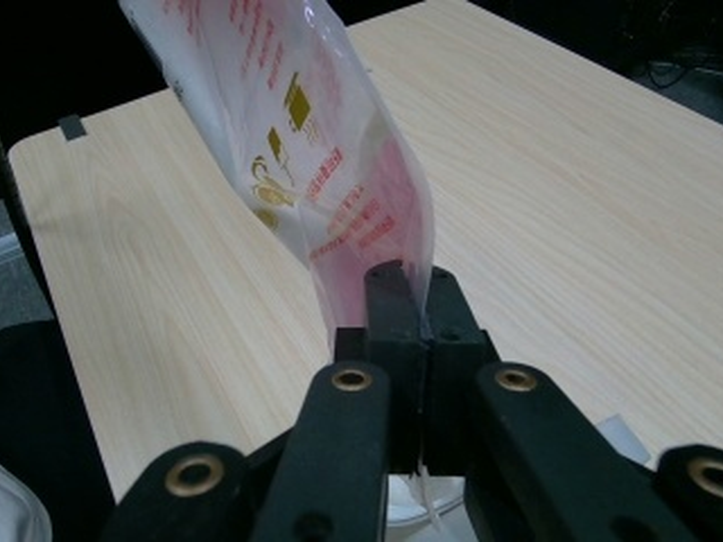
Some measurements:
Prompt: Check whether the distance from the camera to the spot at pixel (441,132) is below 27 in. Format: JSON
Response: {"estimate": true}

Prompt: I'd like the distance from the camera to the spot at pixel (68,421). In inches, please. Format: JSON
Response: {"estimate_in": 15.4}

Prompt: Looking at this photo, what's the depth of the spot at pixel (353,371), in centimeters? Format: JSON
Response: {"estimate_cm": 7.4}

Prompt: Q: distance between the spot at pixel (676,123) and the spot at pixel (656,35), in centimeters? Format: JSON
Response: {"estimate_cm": 147.8}

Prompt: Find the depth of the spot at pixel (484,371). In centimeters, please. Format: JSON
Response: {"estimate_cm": 7.4}

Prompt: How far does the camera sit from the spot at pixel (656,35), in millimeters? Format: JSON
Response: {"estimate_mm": 1623}

